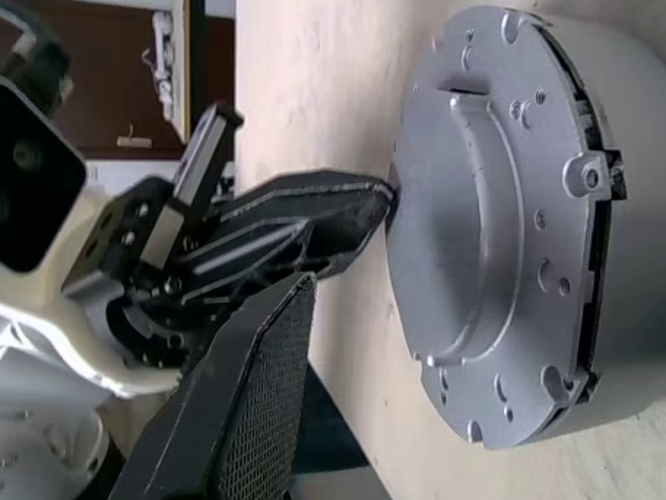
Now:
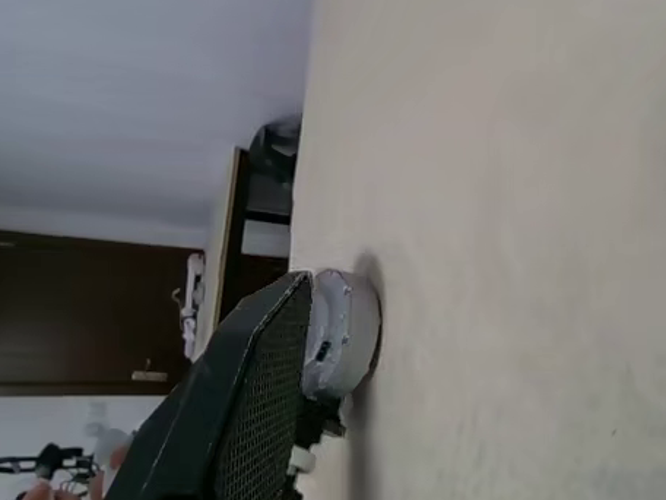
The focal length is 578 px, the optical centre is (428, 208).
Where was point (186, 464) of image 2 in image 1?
on the gripper
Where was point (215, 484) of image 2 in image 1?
on the gripper
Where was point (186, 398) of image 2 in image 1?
on the gripper
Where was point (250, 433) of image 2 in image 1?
on the gripper
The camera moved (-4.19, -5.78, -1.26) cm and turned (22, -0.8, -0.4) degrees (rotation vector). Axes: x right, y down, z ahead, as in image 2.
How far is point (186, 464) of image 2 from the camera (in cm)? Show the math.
Same point in image 1: it moves with the camera, so can't triangulate
Depth ≈ 6.3 cm
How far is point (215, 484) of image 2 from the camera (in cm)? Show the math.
Same point in image 1: it moves with the camera, so can't triangulate
Depth ≈ 6.3 cm
